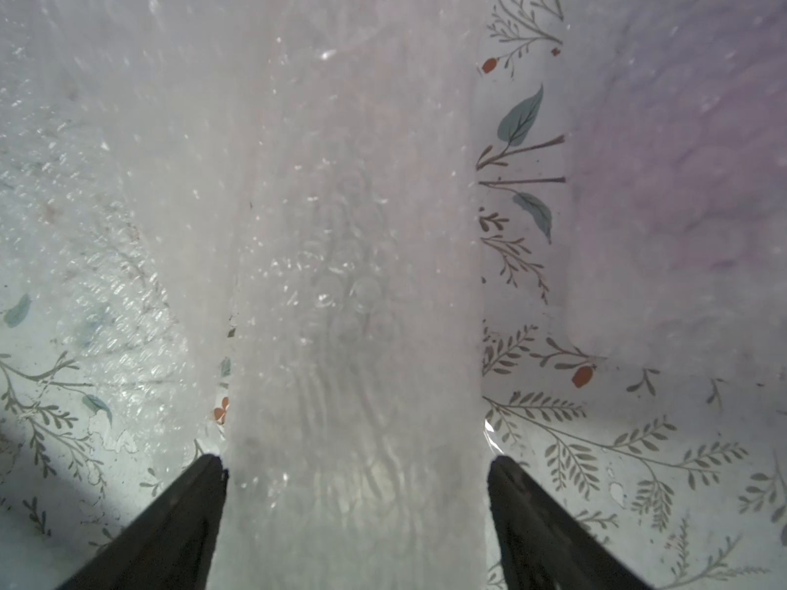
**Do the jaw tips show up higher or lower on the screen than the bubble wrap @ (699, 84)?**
In the image, the jaw tips appear lower than the bubble wrap @ (699, 84).

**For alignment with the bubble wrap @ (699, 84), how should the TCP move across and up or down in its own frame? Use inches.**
Shift 6.5 in to the right and 3.9 in up.

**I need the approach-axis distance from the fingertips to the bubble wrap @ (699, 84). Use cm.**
12.4 cm more.

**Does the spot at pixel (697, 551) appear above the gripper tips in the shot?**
No.

